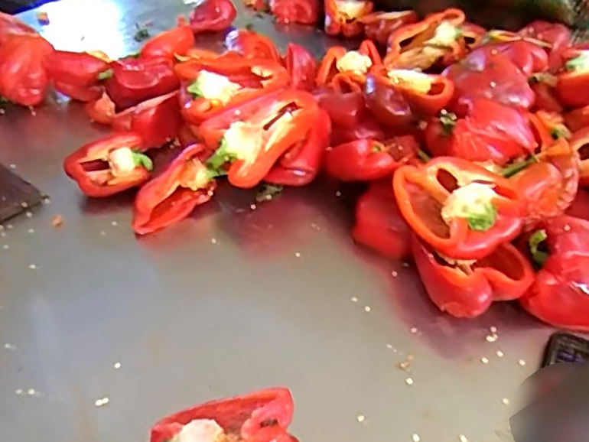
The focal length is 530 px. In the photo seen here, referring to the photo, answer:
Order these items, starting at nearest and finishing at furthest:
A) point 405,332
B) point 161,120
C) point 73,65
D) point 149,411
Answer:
point 149,411 < point 405,332 < point 161,120 < point 73,65

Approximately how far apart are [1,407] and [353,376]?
0.27m

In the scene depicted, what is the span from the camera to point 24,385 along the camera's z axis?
1.365ft

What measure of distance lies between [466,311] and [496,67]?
0.32 meters

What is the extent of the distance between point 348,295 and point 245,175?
157mm

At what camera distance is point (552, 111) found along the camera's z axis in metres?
0.65

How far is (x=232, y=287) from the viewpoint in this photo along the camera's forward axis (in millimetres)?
506

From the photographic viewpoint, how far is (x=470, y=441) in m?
0.38

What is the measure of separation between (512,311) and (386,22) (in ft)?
1.88

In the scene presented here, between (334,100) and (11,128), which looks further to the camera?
(11,128)

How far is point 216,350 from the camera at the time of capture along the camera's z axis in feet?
1.49

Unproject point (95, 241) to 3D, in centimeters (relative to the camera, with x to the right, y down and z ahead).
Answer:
(-20.4, 2.1, 54.3)

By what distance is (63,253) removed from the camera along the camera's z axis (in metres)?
0.53

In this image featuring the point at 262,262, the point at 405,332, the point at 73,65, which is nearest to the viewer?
the point at 405,332

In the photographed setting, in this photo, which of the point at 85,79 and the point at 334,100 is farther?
the point at 85,79

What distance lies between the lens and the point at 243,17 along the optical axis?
913 millimetres

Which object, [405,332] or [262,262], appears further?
[262,262]

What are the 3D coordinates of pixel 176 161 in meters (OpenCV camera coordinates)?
(-0.125, -0.063, 0.560)

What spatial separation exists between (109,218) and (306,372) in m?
0.28

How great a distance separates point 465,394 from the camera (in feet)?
1.35

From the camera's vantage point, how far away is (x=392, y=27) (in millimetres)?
858

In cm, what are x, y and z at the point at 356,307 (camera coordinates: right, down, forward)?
(5.6, 7.7, 47.2)

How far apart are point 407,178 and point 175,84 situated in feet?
1.10
